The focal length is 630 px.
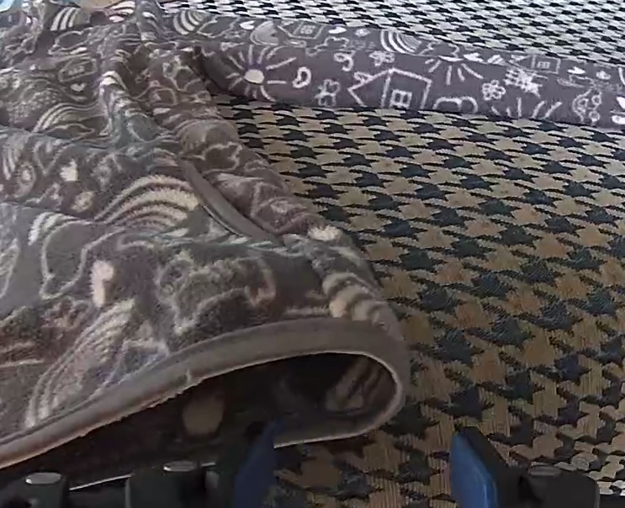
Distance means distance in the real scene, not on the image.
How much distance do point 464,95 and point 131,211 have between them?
21.9cm

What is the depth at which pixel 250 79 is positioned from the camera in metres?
0.397

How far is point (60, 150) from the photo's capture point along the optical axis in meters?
0.289

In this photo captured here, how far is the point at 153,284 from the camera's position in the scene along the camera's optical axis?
19.0 centimetres

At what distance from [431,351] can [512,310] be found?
1.57 inches

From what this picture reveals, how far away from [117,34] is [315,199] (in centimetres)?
26.6

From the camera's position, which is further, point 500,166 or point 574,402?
point 500,166

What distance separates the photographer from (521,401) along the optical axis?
0.226 metres

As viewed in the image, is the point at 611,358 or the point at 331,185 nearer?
the point at 611,358

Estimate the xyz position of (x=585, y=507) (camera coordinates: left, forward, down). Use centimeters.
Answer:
(-3.7, 7.5, 3.5)

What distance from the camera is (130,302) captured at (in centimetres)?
18.9

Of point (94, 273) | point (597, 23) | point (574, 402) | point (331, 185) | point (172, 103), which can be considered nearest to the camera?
point (94, 273)

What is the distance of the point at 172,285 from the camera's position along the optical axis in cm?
18.7

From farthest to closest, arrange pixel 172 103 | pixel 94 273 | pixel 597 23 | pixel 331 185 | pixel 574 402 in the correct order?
1. pixel 597 23
2. pixel 172 103
3. pixel 331 185
4. pixel 574 402
5. pixel 94 273

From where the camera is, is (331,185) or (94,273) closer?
(94,273)

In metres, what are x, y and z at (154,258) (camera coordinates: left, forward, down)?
(0.052, 0.200, 0.001)

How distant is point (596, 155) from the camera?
32.0cm

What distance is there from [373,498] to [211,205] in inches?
4.84

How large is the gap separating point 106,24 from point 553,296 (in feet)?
1.415

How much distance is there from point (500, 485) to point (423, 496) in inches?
5.01

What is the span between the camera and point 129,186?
257mm

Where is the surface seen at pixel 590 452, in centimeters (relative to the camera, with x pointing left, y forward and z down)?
(-11.6, 23.5, 8.2)

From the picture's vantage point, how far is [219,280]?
18.2 cm
